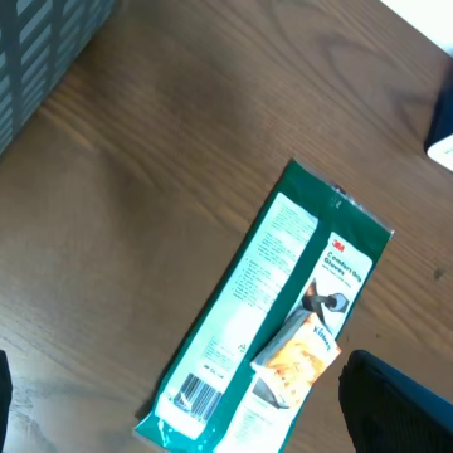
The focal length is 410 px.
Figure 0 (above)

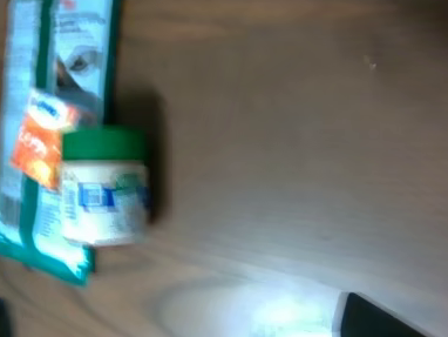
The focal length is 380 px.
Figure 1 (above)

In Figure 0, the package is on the right.
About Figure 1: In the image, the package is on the left.
